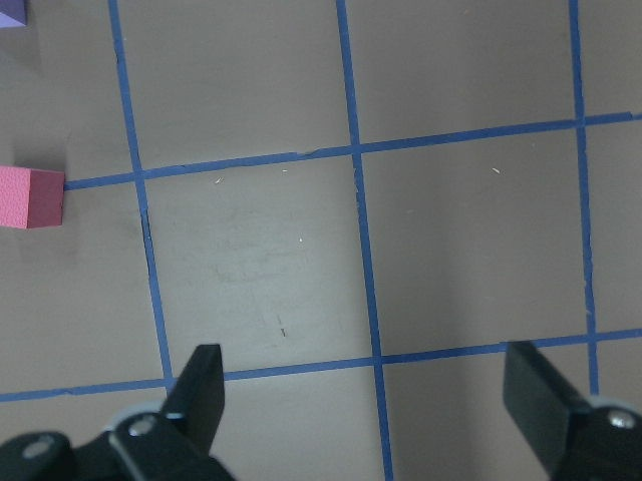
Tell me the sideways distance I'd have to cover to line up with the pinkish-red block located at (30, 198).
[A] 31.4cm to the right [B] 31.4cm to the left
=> [B] 31.4cm to the left
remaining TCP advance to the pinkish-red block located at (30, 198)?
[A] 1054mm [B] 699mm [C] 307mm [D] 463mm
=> [C] 307mm
